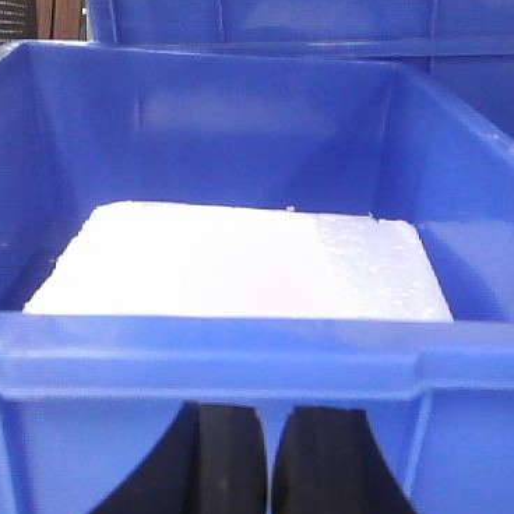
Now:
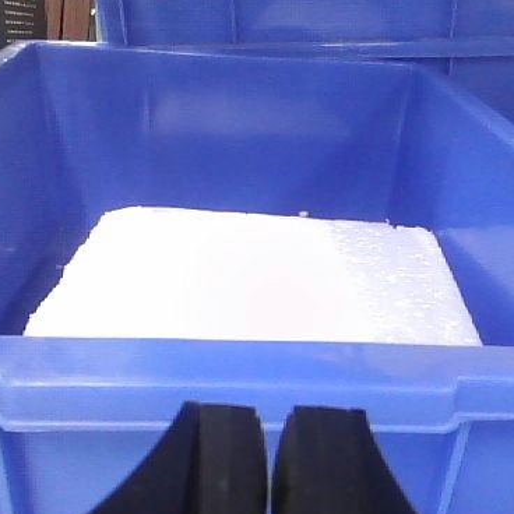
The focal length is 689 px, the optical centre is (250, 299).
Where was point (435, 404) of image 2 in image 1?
[399, 373]
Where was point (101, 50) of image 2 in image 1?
[92, 50]
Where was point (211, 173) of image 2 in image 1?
[200, 170]
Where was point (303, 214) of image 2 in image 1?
[290, 208]
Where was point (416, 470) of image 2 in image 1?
[386, 437]
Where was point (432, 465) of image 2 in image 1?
[400, 433]
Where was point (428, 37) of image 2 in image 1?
[410, 36]
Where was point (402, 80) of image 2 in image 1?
[386, 78]
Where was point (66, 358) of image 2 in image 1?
[59, 331]
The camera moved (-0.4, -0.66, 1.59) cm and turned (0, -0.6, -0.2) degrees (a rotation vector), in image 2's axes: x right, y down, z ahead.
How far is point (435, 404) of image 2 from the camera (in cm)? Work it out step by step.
Same point in image 1: (399, 373)
Lens distortion: small
Without the rotation = (399, 373) rotated by (0, 0.6, 0.2) degrees = (406, 374)
Parallax in y = 374 - 404 = -30 px
Pixels from centre = 374 - 299 = 75 px
Depth = (focal length * move down - pixels from centre * move ahead) / parallax = (689 * (-0.66) - 75 * 1.59) / (-30) = (-454.74 - 119.25) / (-30) = -573.99 / (-30) = 19.1 cm
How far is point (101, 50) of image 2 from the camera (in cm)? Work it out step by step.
Same point in image 1: (92, 50)
Lens distortion: small
Without the rotation = (92, 50) rotated by (0, 0.6, 0.2) degrees = (100, 50)
Parallax in x = 100 - 101 = -1 px, too small to triangulate
Depth by eye ≈ 59.9 cm
